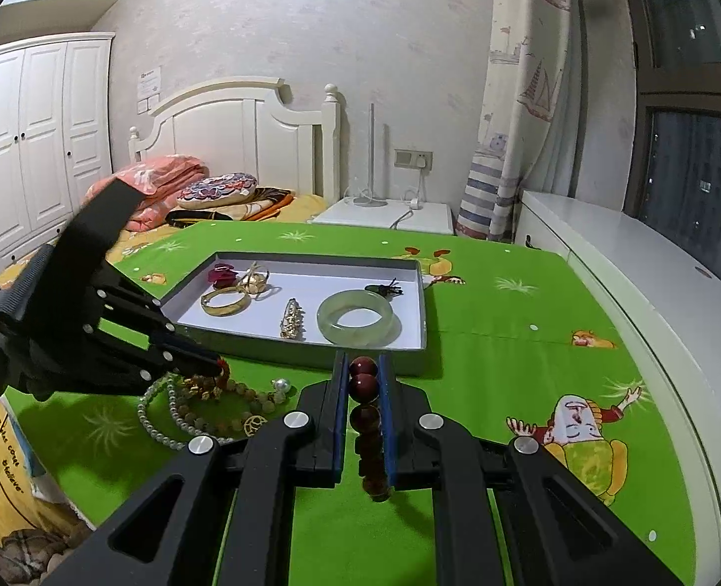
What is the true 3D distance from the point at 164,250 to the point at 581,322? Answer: 708 mm
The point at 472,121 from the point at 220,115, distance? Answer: 1312 mm
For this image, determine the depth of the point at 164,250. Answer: 511 mm
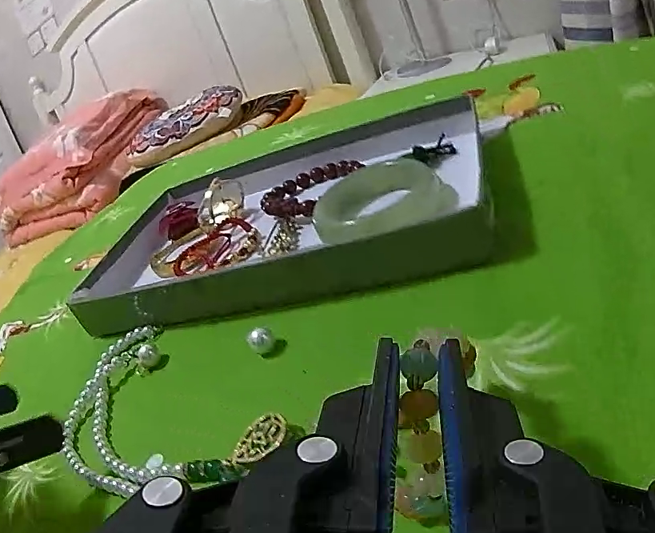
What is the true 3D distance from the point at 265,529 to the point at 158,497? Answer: 20 mm
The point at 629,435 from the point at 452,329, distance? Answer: 88 mm
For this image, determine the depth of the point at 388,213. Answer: 264 mm
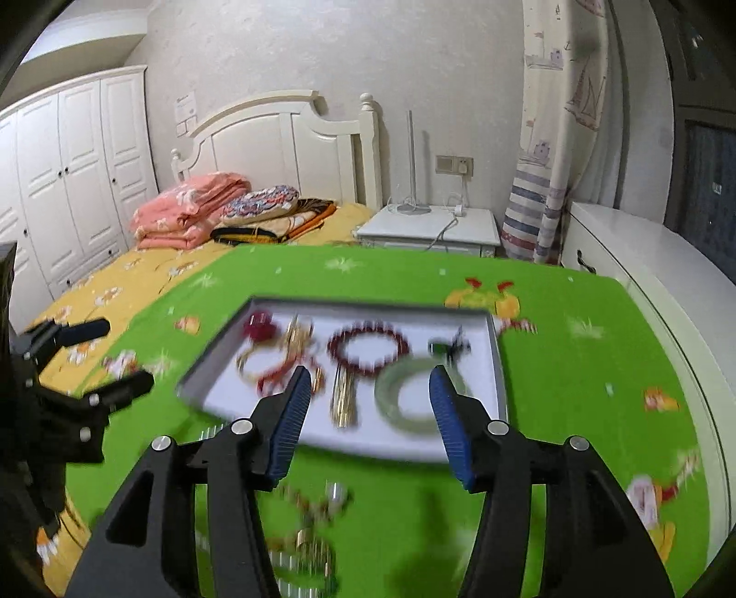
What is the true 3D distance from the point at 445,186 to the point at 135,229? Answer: 1830 mm
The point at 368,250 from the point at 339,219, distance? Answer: 752 mm
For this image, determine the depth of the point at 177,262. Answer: 1058 mm
